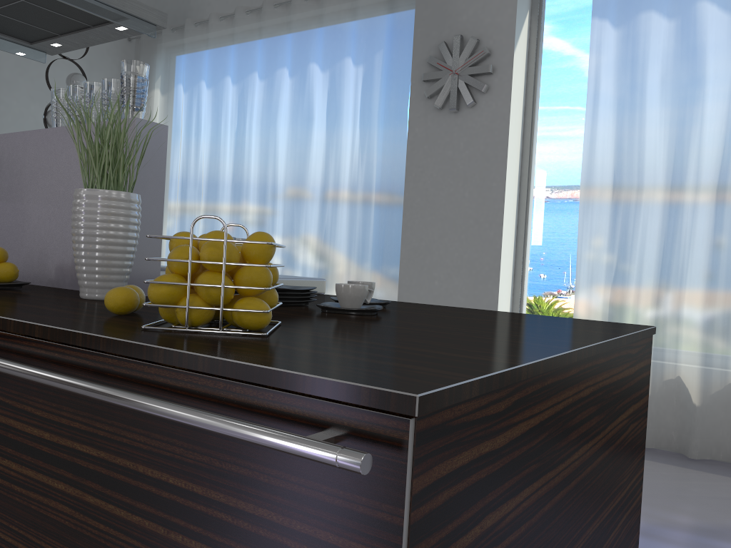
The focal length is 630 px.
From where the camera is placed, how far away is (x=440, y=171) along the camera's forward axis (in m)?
4.31

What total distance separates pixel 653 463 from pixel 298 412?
10.7ft

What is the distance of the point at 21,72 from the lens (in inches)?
217

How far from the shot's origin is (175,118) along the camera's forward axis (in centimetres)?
597

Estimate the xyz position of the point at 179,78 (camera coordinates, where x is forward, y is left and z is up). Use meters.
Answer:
(5.97, 1.75, 1.84)

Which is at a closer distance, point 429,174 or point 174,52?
point 429,174

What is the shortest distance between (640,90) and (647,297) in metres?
1.21

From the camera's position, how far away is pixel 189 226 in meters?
5.81

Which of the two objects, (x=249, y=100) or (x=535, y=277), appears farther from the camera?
(x=249, y=100)

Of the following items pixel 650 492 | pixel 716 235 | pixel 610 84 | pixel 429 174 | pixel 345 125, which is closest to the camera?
pixel 650 492

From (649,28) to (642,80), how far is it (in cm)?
30

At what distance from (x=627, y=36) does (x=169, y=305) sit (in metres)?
3.62

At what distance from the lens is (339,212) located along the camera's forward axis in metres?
4.91

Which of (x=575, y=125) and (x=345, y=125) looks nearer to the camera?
(x=575, y=125)

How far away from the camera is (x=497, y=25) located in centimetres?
410

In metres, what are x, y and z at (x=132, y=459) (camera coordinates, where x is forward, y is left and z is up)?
(0.81, 0.30, -0.24)

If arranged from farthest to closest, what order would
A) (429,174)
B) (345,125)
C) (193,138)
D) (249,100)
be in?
(193,138), (249,100), (345,125), (429,174)

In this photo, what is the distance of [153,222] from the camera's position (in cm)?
163

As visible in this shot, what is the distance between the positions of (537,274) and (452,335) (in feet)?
10.6

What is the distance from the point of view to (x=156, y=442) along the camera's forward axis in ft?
2.57

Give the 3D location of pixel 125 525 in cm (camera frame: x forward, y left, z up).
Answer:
(81, 31, -32)

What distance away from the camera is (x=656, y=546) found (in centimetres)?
232

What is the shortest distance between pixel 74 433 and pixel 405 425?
21.1 inches
